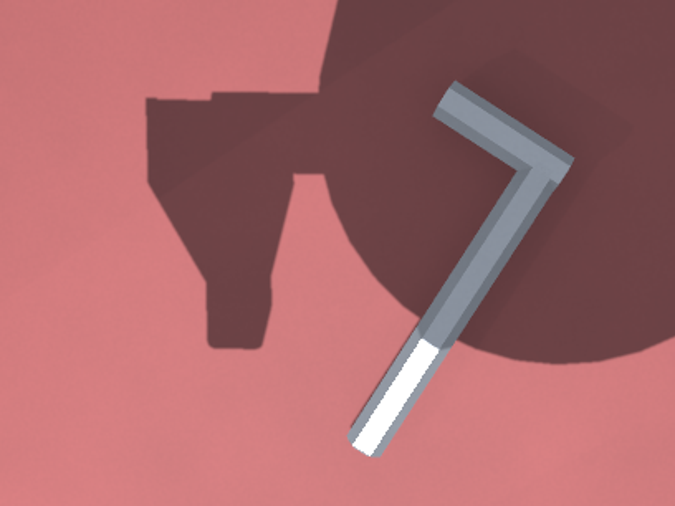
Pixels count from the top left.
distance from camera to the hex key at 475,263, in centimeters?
18.2 cm
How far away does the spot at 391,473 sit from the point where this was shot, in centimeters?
19.3 cm
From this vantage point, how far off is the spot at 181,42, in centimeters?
19.2 cm
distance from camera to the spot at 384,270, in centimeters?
19.0 cm
